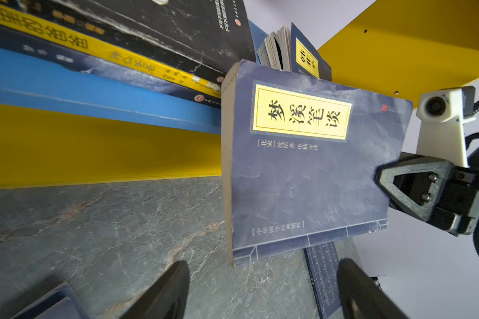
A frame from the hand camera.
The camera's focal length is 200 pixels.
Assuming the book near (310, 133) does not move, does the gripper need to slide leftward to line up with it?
No
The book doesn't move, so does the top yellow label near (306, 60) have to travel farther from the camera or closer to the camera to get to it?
Closer
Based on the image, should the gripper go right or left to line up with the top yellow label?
Right
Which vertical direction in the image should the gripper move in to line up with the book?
Up
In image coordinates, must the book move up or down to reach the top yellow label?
Up
